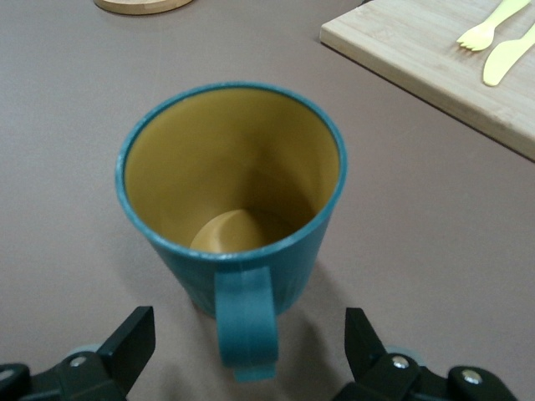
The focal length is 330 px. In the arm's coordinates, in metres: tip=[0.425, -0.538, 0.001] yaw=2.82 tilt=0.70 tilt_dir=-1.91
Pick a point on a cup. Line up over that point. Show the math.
Cup: pixel (231, 171)
Going straight down, the gripper lands at: (249, 326)
Offset right in the image ≈ -0.011 m
Offset up in the image ≈ 0.077 m
Image right, in the arm's axes = (cos(yaw), sin(yaw)) = (cos(2.82), sin(2.82)) = (-0.949, 0.316)
Image up, in the arm's axes = (-sin(yaw), cos(yaw)) = (-0.316, -0.949)
Move = offset right × image right + offset up × image up = -0.011 × (-0.949, 0.316) + 0.077 × (-0.316, -0.949) = (-0.014, -0.077) m
Goal = tip + move = (0.425, -0.538) + (-0.014, -0.077) = (0.411, -0.615) m
Distance to move = √((-0.014)² + (-0.077)²) = 0.078 m
Already lined up (within 0.02 m)? 0.078 ≥ 0.02, so no
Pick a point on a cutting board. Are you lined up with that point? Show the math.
Cutting board: pixel (402, 39)
Going straight down, the gripper lands at: (249, 326)
Offset right in the image ≈ 0.142 m
Offset up in the image ≈ 0.261 m
Image right, in the arm's axes = (cos(yaw), sin(yaw)) = (cos(2.82), sin(2.82)) = (-0.949, 0.316)
Image up, in the arm's axes = (-sin(yaw), cos(yaw)) = (-0.316, -0.949)
Move = offset right × image right + offset up × image up = 0.142 × (-0.949, 0.316) + 0.261 × (-0.316, -0.949) = (-0.217, -0.203) m
Goal = tip + move = (0.425, -0.538) + (-0.217, -0.203) = (0.208, -0.741) m
Distance to move = √((-0.217)² + (-0.203)²) = 0.297 m
Lined up (within 0.02 m)? 0.297 ≥ 0.02, so no
